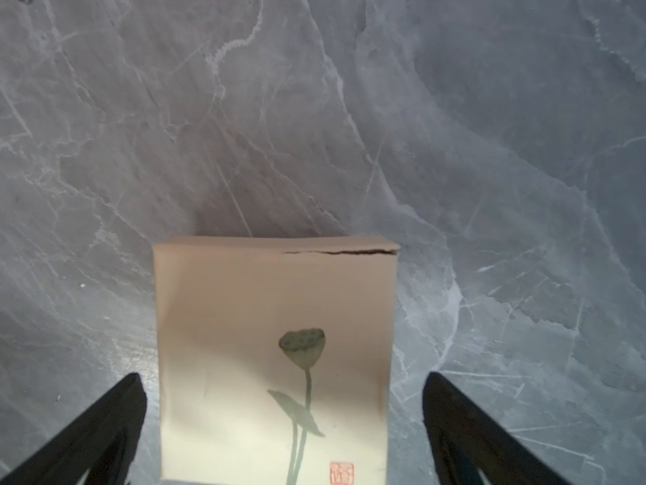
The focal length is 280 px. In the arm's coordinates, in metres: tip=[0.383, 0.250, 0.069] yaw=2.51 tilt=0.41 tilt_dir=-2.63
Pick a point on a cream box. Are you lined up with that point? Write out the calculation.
Cream box: pixel (272, 295)
Going straight down, the gripper lands at: (280, 373)
Offset right in the picture ≈ -0.003 m
Offset up in the picture ≈ 0.028 m
Picture right, in the arm's axes = (cos(yaw), sin(yaw)) = (cos(2.51), sin(2.51)) = (-0.807, 0.590)
Picture up, in the arm's axes = (-sin(yaw), cos(yaw)) = (-0.590, -0.807)
Move = offset right · picture right + offset up · picture up = -0.003 · (-0.807, 0.590) + 0.028 · (-0.590, -0.807) = (-0.014, -0.024) m
New position = tip + move = (0.383, 0.250) + (-0.014, -0.024) = (0.369, 0.226) m
Length of the move = √((-0.014)² + (-0.024)²) = 0.028 m
Lined up (within 0.02 m)? 0.028 ≥ 0.02, so no
